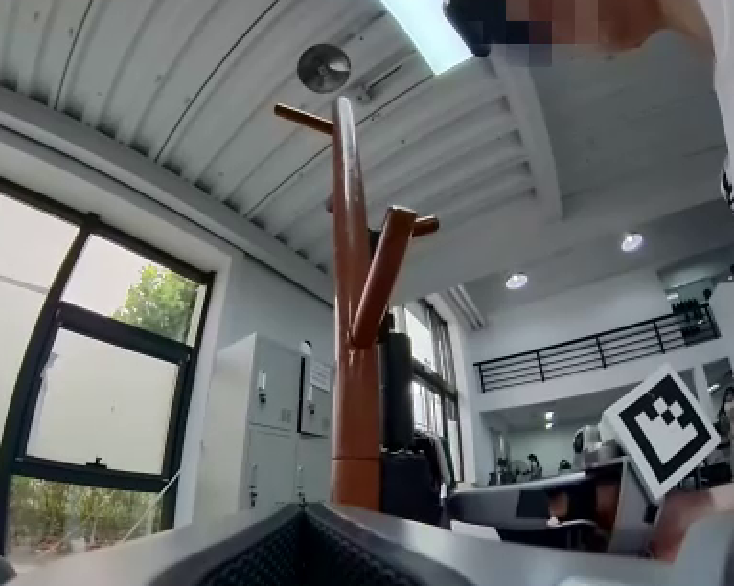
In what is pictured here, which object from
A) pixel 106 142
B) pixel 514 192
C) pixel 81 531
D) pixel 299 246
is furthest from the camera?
pixel 299 246

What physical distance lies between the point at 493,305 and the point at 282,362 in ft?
24.411

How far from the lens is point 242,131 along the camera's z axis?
1535mm

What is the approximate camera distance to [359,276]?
23.6cm

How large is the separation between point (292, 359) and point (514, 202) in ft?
6.269

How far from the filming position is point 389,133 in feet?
5.501

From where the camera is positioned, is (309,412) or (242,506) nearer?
(242,506)

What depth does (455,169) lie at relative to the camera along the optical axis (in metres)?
1.908

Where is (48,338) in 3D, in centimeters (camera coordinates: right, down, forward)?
(-162.3, 12.6, 95.0)

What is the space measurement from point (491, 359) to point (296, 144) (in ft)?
23.430

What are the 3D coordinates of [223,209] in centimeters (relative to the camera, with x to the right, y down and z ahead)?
(-97.2, -62.5, 189.8)

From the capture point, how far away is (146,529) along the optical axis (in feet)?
3.182

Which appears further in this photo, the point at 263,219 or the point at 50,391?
the point at 263,219

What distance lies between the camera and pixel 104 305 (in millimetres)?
1314

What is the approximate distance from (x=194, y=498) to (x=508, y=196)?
9.045ft

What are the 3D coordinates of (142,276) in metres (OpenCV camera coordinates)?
(-1.469, -0.184, 1.610)

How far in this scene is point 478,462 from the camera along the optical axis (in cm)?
553.9

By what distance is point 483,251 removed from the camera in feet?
7.465

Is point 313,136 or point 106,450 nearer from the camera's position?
point 106,450

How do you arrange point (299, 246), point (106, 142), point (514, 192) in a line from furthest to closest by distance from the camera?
point (299, 246)
point (514, 192)
point (106, 142)

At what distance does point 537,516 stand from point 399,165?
197.5 cm

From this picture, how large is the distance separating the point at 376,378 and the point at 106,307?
6.258 feet

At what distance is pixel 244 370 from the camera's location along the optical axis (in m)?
1.241
